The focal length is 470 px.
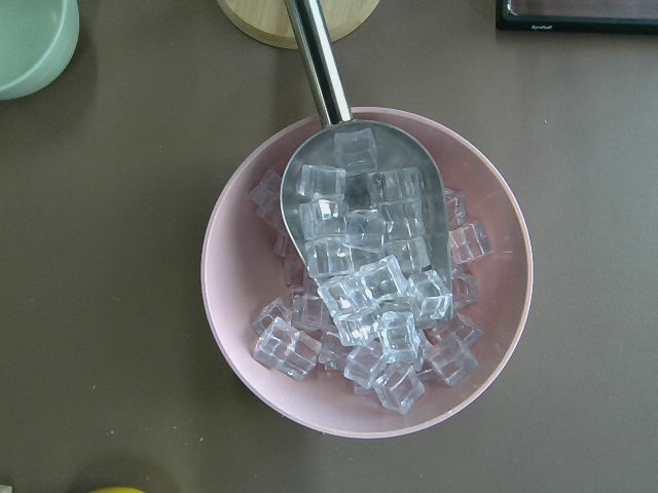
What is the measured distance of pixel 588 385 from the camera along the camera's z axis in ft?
1.270

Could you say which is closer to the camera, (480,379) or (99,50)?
(480,379)

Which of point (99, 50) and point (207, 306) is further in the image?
point (99, 50)

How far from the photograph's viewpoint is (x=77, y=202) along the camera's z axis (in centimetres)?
40.1

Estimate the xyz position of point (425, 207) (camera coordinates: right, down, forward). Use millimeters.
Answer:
(62, -24, 307)

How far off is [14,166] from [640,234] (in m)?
0.527

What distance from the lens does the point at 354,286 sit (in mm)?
304

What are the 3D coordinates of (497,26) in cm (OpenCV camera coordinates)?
(14.0, -18.2, 39.4)

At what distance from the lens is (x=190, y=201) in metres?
0.399

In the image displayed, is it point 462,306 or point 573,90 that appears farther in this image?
point 573,90

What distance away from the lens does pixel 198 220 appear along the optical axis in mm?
398

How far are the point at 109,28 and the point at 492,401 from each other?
0.449m

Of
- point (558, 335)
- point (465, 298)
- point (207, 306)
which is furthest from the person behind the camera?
point (558, 335)

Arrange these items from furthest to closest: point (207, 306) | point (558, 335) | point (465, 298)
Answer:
point (558, 335)
point (465, 298)
point (207, 306)

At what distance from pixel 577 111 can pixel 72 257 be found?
1.442 feet

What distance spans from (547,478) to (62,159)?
19.05 inches

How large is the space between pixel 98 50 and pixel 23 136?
97mm

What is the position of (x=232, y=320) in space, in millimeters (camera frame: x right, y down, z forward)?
(-65, 51, 320)

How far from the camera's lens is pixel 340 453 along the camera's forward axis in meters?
0.392

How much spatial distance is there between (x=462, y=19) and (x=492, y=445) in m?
0.355

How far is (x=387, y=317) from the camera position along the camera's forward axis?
12.07 inches

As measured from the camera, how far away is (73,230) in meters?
0.401

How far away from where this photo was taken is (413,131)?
0.999 feet
